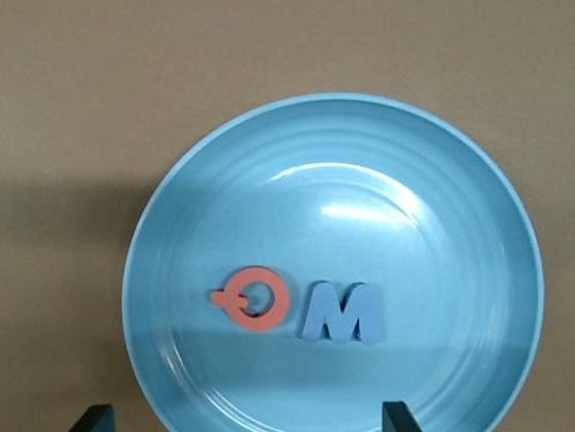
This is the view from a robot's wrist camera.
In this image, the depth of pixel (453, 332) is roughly 0.234 m.
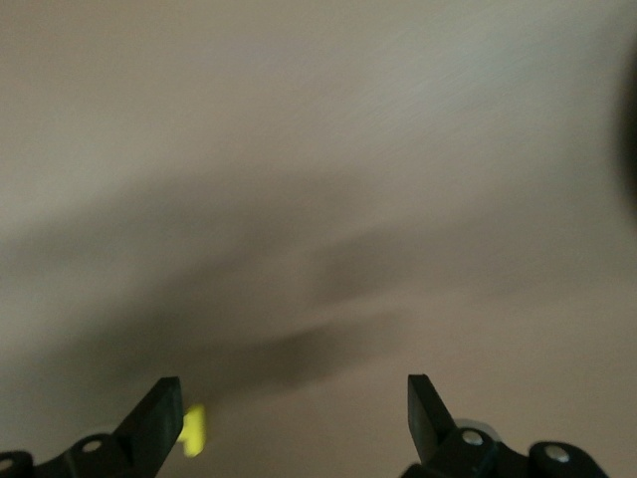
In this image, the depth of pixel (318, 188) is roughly 0.219 m.
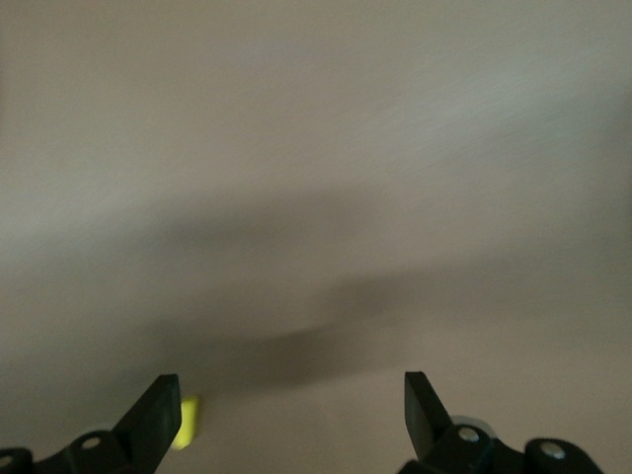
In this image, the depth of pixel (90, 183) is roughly 0.229 m.
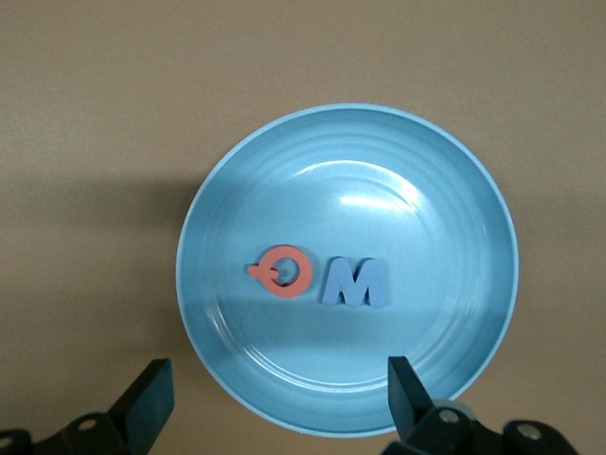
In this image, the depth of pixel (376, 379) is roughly 0.238 m.
